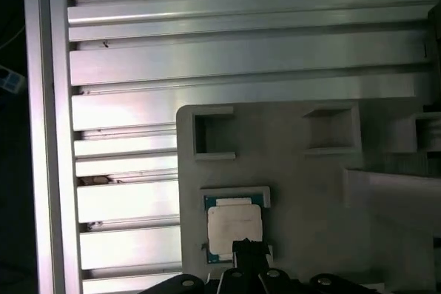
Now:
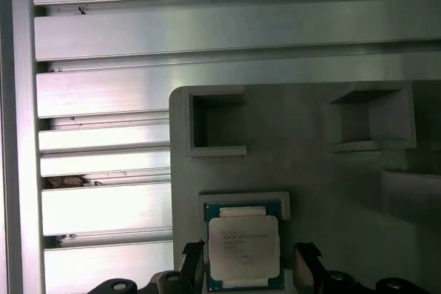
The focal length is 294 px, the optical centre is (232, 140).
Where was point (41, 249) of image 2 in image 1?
[77, 233]
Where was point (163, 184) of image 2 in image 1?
[171, 182]
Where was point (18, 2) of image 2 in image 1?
[56, 40]
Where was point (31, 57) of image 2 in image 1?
[67, 83]
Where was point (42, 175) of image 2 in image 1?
[77, 175]
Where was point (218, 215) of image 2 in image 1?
[215, 205]
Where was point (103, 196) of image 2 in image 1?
[124, 191]
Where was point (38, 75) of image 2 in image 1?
[72, 97]
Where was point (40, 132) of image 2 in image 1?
[75, 142]
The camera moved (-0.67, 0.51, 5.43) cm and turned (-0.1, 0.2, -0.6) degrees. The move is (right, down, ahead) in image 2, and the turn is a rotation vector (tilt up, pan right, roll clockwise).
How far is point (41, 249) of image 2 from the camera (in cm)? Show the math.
Match in image 1: (77, 233)
Lens distortion: small
With the camera's turn undone = (77, 233) rotated by (0.1, -0.2, 0.6) degrees = (75, 231)
Shift in x = 75 - 41 = 34 px
Pixels from centre = 75 - 232 = -157 px
Depth = (focal length × move right - pixels from centre × move ahead) / shift = (294 × (-0.67) - (-157) × 5.43) / 34 = (-196.98 - (-852.51)) / 34 = 655.53 / 34 = 19.3 cm
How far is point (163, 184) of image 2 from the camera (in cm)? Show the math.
Match in image 1: (171, 182)
Lens distortion: small
With the camera's turn undone = (171, 182) rotated by (0.1, -0.2, 0.6) degrees = (170, 181)
Shift in x = 170 - 163 = 7 px, too small to triangulate
Depth ≈ 19.8 cm
